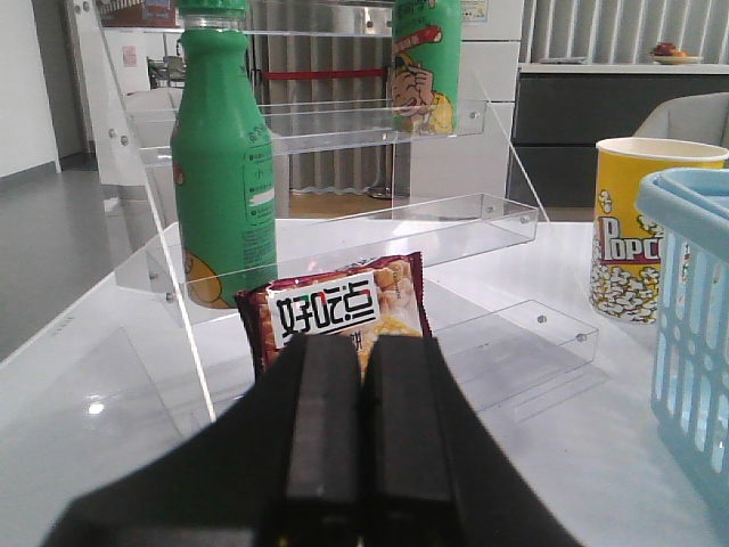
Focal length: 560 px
(1) The spot at x=689, y=185 from the spot at x=402, y=313, distance in inches?
Solution: 8.9 inches.
(2) Which one is farther, camera-wise: the spot at x=257, y=27 or the spot at x=251, y=120?
Solution: The spot at x=257, y=27.
(3) Tell me which of the spot at x=82, y=320 and the spot at x=689, y=185 is more distant from the lens.
Solution: The spot at x=82, y=320.
(4) I'm trying to tell which is farther from the camera, the spot at x=548, y=92 or the spot at x=92, y=484.
Solution: The spot at x=548, y=92.
(5) Can you tell how far the spot at x=402, y=313 is from the camera in inches?
Solution: 15.9 inches.
(6) In the actual world, the spot at x=82, y=320 is how far from the spot at x=548, y=92 in inches?
Solution: 127.2 inches.
